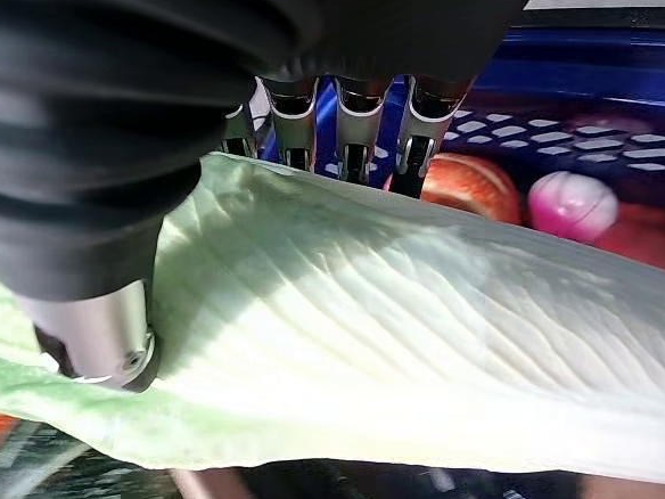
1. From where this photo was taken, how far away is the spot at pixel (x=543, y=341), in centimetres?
About 9.5 cm
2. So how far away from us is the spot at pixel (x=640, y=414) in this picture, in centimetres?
About 9.6 cm
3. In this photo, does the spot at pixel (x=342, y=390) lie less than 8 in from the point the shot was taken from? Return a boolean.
True
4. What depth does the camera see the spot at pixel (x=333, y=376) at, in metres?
About 0.092 m
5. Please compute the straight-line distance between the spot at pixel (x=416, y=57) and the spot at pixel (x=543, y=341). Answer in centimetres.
About 7.6 cm
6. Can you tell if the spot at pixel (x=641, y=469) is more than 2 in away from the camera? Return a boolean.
True
